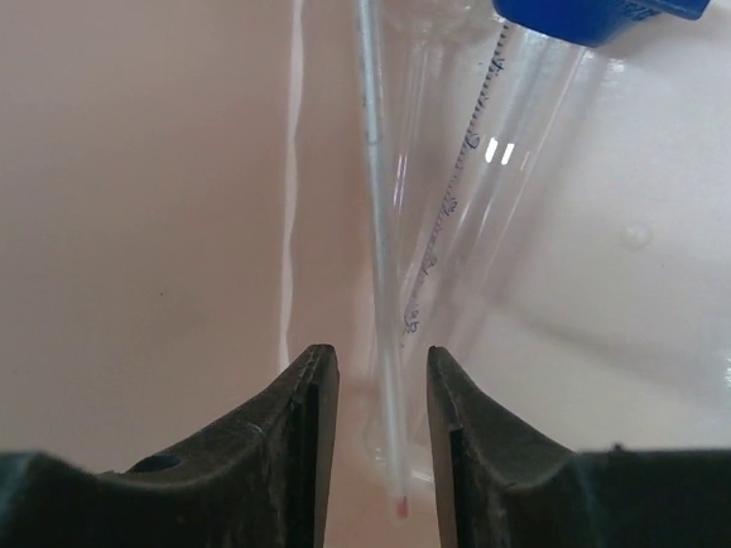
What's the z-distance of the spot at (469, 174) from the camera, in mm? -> The depth is 165 mm.
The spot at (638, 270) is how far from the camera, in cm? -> It's 15.0 cm away.
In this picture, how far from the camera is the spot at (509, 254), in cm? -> It's roughly 16.7 cm from the lens.
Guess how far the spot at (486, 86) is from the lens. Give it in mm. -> Roughly 155 mm.
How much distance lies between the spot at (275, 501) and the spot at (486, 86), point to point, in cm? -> About 12.4 cm.
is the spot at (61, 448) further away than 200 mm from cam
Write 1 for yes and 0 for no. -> 0
